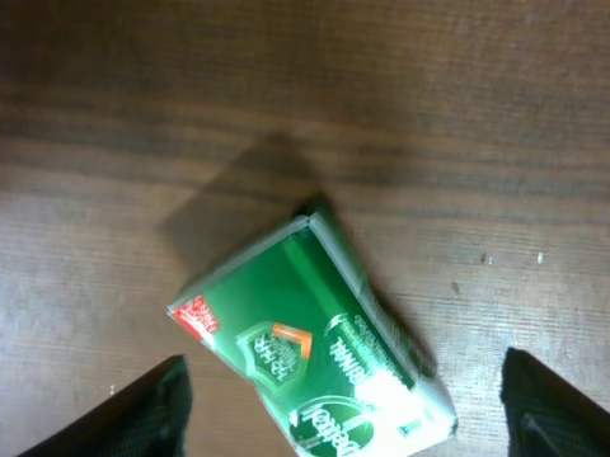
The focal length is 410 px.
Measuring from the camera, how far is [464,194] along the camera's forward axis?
0.430 feet

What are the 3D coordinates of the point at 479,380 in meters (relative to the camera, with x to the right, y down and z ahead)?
(0.067, 0.058, 0.153)

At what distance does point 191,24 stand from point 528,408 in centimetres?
13.2

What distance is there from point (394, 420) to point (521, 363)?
5.5cm

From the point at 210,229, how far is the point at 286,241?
40 millimetres

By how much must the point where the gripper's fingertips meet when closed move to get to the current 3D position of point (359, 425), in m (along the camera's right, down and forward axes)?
(0.011, 0.026, 0.031)

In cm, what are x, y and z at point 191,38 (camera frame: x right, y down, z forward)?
(-3.4, -5.7, 12.6)

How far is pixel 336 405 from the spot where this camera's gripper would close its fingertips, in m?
0.035

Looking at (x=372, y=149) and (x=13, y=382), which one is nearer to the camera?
(x=372, y=149)

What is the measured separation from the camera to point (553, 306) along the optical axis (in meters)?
0.140

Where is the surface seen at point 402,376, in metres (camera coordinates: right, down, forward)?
(0.029, 0.044, 0.122)

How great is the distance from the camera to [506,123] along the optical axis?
123 millimetres

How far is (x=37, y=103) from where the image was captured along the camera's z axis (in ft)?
0.451

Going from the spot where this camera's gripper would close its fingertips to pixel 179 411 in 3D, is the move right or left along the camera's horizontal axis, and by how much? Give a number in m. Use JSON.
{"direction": "left", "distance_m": 0.033}

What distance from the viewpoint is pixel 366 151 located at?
0.130 meters

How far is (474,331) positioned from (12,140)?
173mm

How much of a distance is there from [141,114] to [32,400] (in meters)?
0.132

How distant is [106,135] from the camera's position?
138 mm

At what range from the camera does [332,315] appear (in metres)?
0.118

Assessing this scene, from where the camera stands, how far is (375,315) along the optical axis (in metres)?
0.128

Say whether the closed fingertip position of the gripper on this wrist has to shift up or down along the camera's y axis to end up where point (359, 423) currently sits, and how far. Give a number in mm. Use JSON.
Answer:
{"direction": "down", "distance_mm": 25}

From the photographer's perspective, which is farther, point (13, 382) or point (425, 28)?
point (13, 382)

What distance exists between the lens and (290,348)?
0.399ft

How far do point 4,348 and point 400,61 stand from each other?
0.185 metres

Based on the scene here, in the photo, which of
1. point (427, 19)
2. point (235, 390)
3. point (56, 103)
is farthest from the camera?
point (235, 390)

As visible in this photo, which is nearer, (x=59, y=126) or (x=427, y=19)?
(x=427, y=19)

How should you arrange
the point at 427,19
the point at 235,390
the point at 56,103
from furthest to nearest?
the point at 235,390 → the point at 56,103 → the point at 427,19
